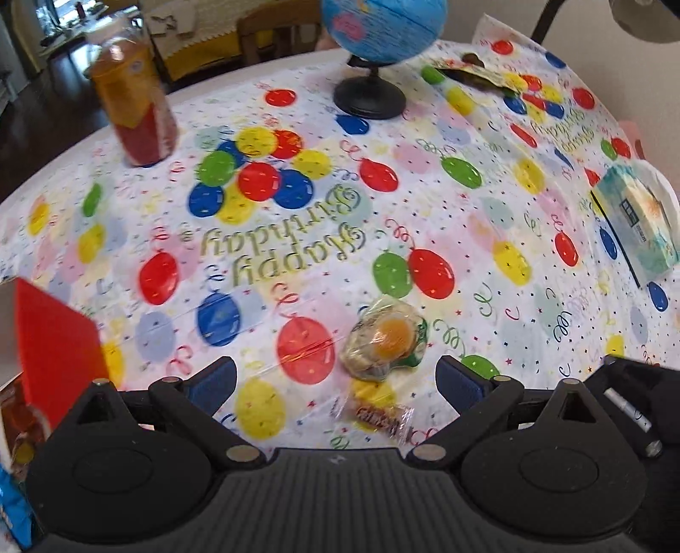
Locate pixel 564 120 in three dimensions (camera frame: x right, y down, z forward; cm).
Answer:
(39.2, -28.0, 38.7)

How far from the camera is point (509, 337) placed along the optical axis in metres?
0.253

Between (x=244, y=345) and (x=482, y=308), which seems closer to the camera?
(x=244, y=345)

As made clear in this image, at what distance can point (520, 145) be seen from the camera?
0.336 metres

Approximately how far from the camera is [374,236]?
0.285m

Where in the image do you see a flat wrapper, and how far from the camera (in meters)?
(475,74), 0.386 meters

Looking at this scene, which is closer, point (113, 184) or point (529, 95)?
point (113, 184)

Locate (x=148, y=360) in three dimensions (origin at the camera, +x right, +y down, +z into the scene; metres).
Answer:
(-0.156, 0.064, 0.226)

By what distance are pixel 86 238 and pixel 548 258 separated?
0.503 metres

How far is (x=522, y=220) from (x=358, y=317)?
0.722 ft

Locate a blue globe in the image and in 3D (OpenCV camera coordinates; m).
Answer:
(378, 46), at (0.042, -0.239, 0.254)

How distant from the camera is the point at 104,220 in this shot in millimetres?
277

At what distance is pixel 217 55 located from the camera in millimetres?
1372

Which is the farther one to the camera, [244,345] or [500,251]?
[500,251]

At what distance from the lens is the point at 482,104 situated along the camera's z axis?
1.297 ft

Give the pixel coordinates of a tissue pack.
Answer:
[638, 225]

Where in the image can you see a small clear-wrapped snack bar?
(380,415)

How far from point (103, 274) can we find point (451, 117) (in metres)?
0.456

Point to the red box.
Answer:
(55, 340)

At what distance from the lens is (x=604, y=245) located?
30.4 cm

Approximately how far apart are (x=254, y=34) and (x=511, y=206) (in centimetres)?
66.9

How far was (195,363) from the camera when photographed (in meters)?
0.229
